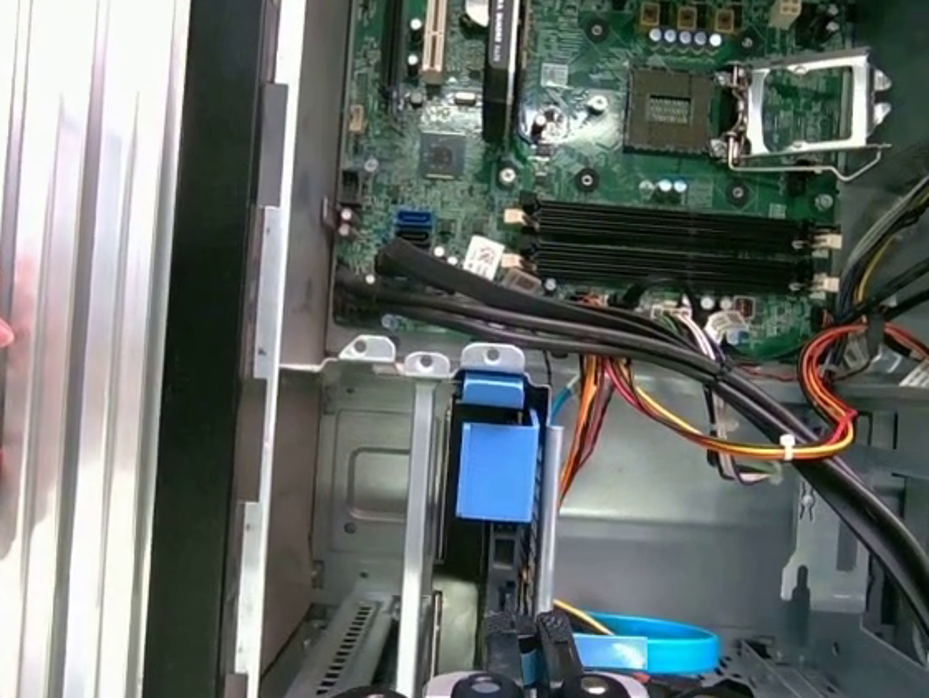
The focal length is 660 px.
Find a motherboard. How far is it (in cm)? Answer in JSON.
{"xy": [572, 133], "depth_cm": 32.2}
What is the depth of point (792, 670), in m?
0.318
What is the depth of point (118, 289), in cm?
33.7
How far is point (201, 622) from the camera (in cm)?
16.1
